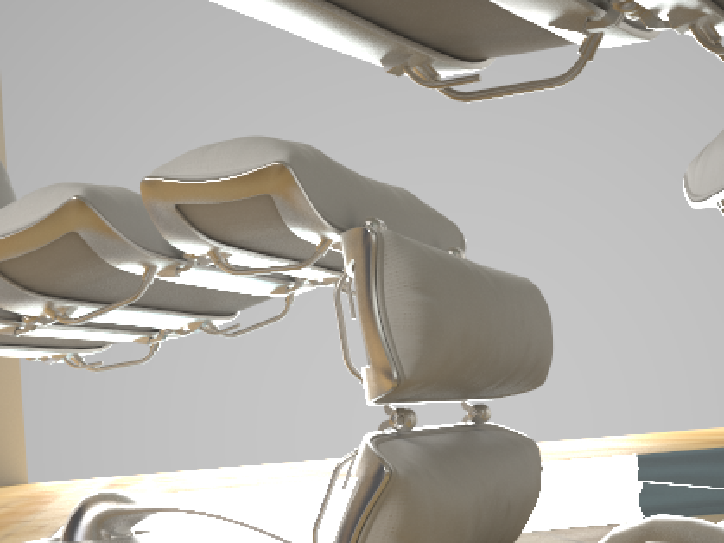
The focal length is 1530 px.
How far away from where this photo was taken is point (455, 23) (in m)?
0.78

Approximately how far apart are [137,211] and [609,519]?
982 millimetres

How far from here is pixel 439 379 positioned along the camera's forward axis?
1.19m

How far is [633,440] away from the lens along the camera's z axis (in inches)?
243

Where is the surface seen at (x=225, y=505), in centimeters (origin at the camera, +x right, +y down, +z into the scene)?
(-29, 50, 329)

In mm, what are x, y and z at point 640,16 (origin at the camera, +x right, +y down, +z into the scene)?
(139, -127, 765)

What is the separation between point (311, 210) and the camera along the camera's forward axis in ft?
3.87

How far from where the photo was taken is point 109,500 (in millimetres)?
1458

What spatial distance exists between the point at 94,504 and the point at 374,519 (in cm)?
43

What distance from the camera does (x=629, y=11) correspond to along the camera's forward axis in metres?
0.75

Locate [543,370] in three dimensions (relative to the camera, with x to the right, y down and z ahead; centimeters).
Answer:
(19, 10, 157)

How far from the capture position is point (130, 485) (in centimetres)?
539

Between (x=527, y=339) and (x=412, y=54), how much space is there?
0.66m

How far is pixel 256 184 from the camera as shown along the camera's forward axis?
45.8 inches

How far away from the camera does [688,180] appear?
1.62m
